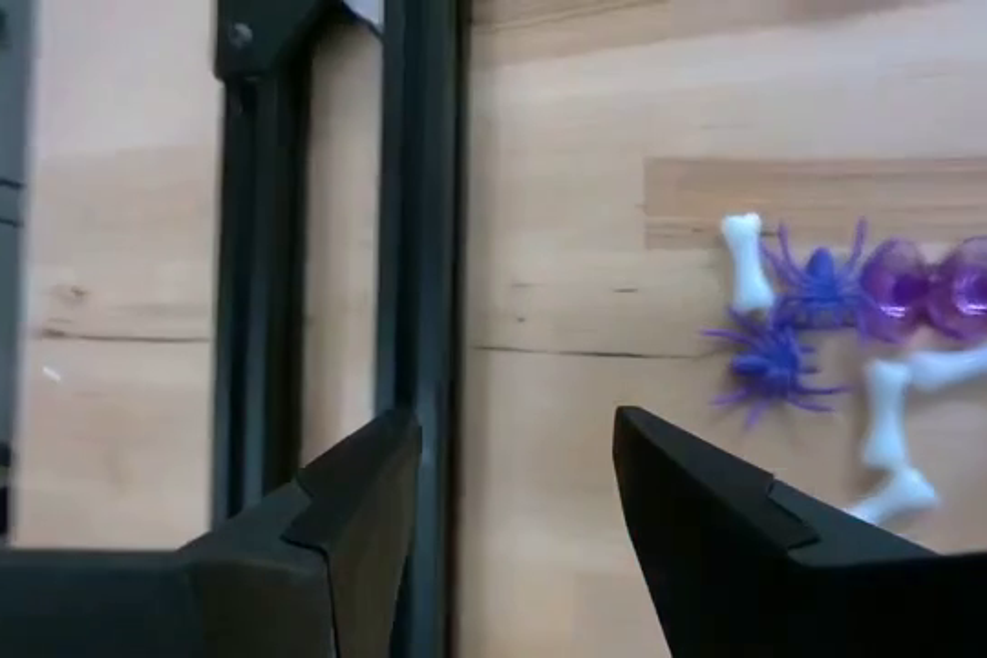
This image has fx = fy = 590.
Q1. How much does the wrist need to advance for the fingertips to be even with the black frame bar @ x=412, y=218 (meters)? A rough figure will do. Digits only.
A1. 0.07

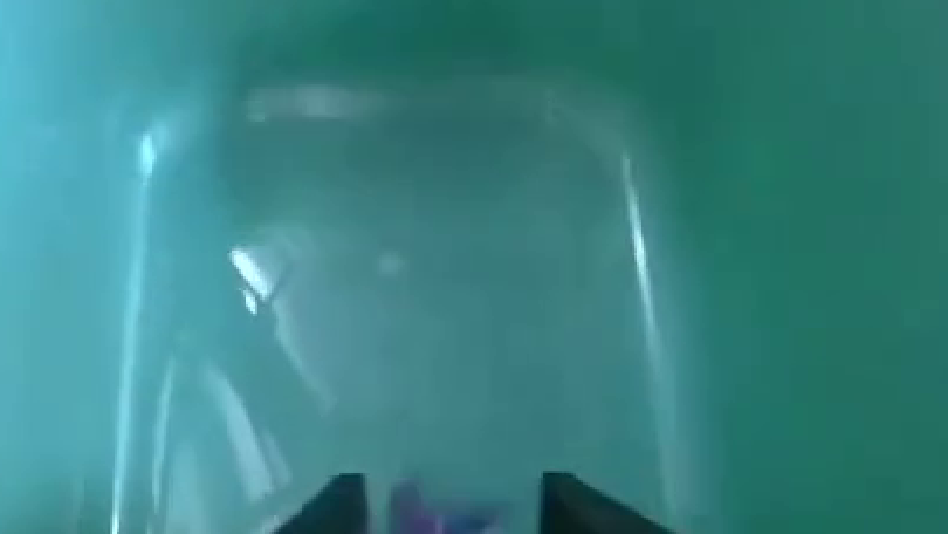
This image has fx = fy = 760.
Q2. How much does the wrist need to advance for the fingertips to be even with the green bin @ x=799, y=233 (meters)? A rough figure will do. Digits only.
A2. 0.04

